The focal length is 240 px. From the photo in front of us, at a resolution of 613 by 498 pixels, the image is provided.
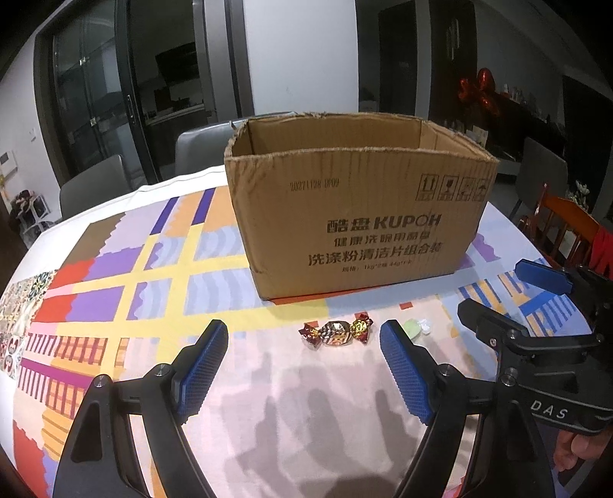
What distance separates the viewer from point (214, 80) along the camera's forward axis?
1.028m

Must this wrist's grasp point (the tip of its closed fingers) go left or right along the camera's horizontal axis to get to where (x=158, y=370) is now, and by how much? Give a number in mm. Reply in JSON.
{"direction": "left", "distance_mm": 55}

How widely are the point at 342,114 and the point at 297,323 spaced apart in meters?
0.238

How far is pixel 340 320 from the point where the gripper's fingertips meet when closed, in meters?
0.076

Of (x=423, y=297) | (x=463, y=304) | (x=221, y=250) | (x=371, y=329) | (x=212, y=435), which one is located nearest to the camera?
(x=463, y=304)

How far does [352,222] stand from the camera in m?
0.175

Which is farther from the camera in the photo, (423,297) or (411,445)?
(423,297)

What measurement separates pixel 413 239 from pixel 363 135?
151mm

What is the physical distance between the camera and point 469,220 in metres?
0.182

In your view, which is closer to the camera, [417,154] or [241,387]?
[417,154]

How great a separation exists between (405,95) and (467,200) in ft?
9.620

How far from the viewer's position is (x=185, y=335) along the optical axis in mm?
210

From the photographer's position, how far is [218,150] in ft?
1.817

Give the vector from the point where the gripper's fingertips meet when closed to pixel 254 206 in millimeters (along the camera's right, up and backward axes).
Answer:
(-33, 72, -25)

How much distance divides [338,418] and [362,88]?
12.461 ft

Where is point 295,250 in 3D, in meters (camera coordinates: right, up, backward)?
(-0.006, 0.008, -0.190)

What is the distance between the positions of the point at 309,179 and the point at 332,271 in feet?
0.307

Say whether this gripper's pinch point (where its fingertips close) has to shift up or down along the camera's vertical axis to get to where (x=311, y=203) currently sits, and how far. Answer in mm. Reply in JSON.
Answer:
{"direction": "up", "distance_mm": 74}

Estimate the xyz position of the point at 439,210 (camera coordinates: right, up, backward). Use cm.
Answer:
(11.4, 4.2, -17.2)

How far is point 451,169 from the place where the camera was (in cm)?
14.4

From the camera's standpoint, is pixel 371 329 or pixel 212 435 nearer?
pixel 212 435

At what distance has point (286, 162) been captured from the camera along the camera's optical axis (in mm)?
136

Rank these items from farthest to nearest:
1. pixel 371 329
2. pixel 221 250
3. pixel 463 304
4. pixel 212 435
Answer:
pixel 221 250
pixel 371 329
pixel 212 435
pixel 463 304

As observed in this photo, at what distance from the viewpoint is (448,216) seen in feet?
0.581

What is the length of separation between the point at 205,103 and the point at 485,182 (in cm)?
157.6

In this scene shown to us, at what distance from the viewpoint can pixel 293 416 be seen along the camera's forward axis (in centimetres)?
15.4

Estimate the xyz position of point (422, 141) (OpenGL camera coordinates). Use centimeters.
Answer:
(15.8, 15.8, -25.5)
